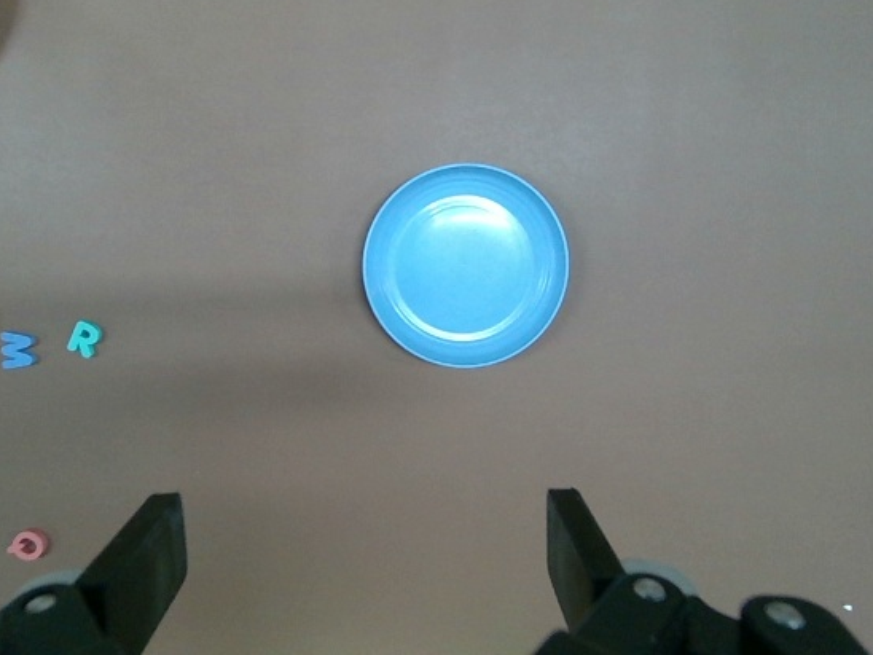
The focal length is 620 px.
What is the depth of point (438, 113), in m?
0.602
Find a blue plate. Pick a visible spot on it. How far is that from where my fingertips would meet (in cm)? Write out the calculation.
Where the fingertips would meet: at (367, 499), depth ≈ 16.4 cm
Blue plate: at (465, 244), depth ≈ 61.1 cm
Forward = object depth - fingertip depth = 61.1 - 16.4 = 44.7 cm
Right of the fingertips ≈ 6.8 cm
Down from the fingertips ≈ -9.0 cm
Straight-line distance = √(forward² + right² + down²) = √(44.7² + 6.8² + (-9.0)²) = 46.1 cm
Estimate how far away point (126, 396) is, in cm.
63.6
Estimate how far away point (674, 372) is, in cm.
62.6
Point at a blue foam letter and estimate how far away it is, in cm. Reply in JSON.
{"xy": [16, 343], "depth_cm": 62.8}
